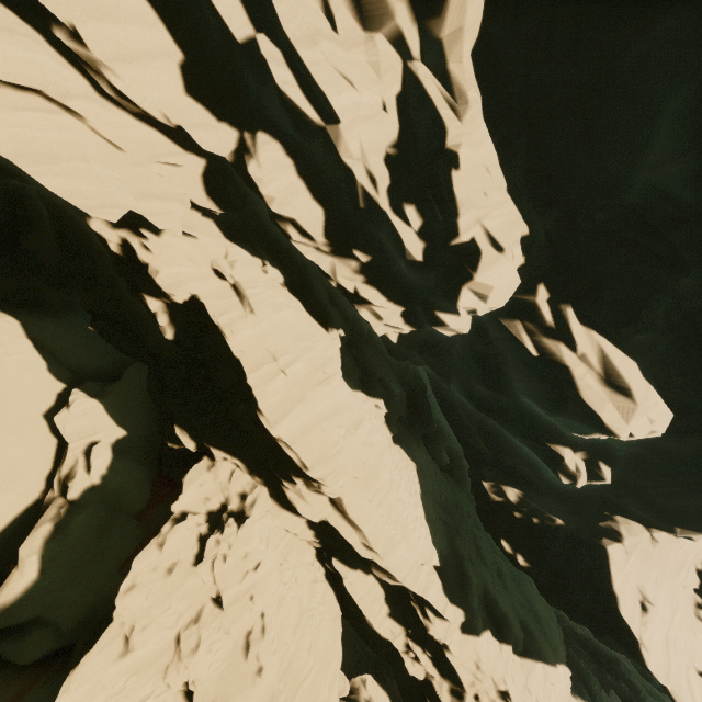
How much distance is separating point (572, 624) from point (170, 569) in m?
30.4

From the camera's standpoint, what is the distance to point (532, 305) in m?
13.4

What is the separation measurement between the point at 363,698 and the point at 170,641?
11.4 meters

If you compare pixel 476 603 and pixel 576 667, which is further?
pixel 576 667

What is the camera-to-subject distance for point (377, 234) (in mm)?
12000

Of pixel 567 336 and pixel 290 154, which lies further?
pixel 567 336

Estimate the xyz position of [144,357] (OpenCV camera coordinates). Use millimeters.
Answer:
(-8564, 250, 14539)

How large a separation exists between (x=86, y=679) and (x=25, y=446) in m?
8.92

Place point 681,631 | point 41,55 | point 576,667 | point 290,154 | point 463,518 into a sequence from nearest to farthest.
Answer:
1. point 41,55
2. point 290,154
3. point 681,631
4. point 463,518
5. point 576,667

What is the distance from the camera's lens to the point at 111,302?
1343 centimetres

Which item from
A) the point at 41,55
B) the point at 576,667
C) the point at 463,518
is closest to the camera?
the point at 41,55

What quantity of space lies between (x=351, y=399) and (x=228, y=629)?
347 inches

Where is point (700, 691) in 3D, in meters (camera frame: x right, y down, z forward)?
(13.99, 13.64, 14.05)

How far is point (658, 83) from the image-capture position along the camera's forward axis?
1145cm

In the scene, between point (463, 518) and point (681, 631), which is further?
point (463, 518)

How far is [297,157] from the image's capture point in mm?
10031

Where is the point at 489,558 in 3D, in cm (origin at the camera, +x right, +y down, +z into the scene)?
(822, 1232, 2080)

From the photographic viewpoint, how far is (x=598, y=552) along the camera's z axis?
15703 mm

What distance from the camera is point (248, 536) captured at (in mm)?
12164

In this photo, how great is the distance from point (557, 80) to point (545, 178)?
116 inches

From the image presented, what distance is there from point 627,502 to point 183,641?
67.3 feet

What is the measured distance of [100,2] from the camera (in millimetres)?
7273

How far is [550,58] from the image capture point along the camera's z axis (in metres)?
10.9
